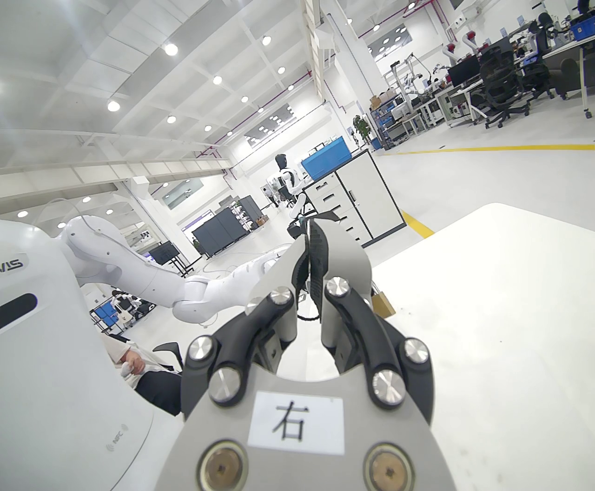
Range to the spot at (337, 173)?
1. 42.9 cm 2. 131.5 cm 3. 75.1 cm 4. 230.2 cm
4. 230.2 cm
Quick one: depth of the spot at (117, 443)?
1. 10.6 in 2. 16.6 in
1. 10.6 in
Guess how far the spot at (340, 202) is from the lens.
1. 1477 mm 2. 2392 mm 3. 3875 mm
2. 2392 mm
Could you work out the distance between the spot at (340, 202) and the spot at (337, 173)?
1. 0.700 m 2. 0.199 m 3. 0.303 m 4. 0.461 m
3. 0.303 m
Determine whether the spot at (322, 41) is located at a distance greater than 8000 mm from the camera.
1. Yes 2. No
2. No
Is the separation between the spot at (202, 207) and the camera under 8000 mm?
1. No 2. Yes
2. Yes
